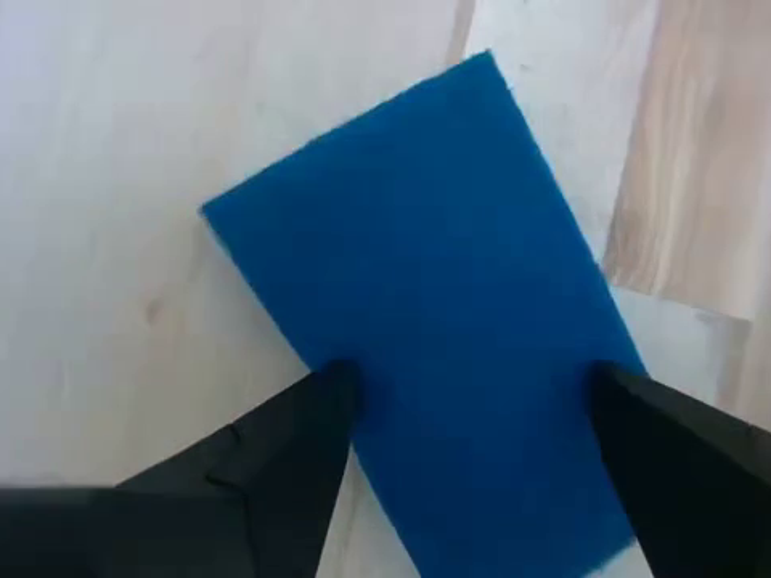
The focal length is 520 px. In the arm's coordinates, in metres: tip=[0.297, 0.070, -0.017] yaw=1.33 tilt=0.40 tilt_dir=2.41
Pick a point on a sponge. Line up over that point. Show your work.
Sponge: pixel (437, 321)
Going straight down, the gripper lands at: (471, 378)
Gap right in the picture: about -0.010 m
Gap up in the picture: about 0.013 m
Picture right, in the arm's axes = (cos(yaw), sin(yaw)) = (cos(1.33), sin(1.33)) = (0.238, 0.971)
Picture up, in the arm's axes = (-sin(yaw), cos(yaw)) = (-0.971, 0.238)
Move = gap right * picture right + gap up * picture up = -0.010 * (0.238, 0.971) + 0.013 * (-0.971, 0.238) = (-0.015, -0.007) m
Goal = tip + move = (0.297, 0.070) + (-0.015, -0.007) = (0.282, 0.063) m
Distance to move = sqrt((-0.015)^2 + (-0.007)^2) = 0.017 m
Lined up to begin with (within 0.02 m)? 0.017 < 0.02, so yes
